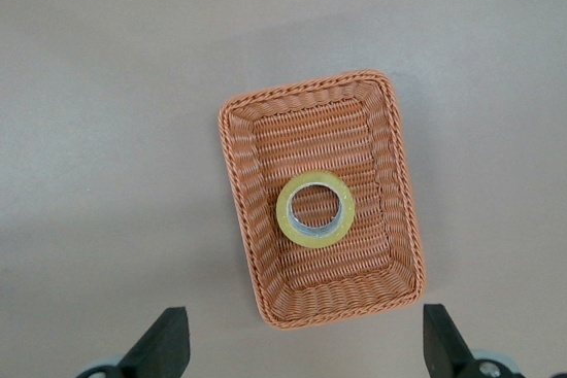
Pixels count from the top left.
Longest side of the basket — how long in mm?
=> 342 mm end to end.
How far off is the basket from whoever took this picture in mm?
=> Approximately 599 mm.
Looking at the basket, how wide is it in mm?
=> roughly 243 mm
